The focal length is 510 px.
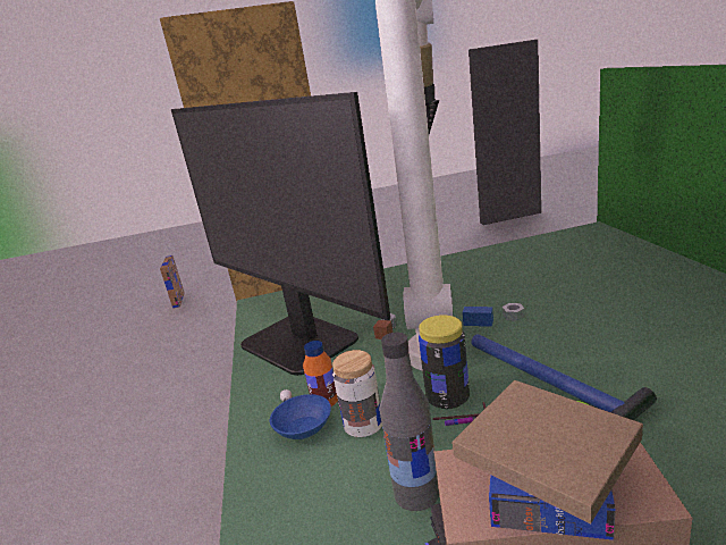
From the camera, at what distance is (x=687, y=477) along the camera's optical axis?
0.620 m

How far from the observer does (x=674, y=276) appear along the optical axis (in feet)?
3.625

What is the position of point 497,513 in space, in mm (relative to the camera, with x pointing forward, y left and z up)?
(464, -122, -220)

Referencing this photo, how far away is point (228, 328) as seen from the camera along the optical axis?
2.811 m

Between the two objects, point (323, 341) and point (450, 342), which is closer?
point (450, 342)

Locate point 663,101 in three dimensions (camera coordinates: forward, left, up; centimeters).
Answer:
(115.3, -68.6, 39.0)

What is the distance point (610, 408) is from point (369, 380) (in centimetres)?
35.1

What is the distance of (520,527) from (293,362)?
23.92 inches

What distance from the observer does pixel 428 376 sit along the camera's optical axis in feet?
2.628

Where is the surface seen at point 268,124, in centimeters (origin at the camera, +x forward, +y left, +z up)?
(87.4, 15.9, 24.9)

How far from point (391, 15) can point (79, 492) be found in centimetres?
185.1

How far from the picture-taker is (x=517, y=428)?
0.504 meters

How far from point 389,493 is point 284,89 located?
1413 mm

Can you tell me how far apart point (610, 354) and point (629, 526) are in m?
0.473

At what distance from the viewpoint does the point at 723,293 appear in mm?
1007

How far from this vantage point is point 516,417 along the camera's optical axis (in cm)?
51.9

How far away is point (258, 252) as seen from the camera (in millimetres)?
1065

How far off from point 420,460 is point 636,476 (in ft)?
0.766

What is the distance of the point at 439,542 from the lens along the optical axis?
1.893ft
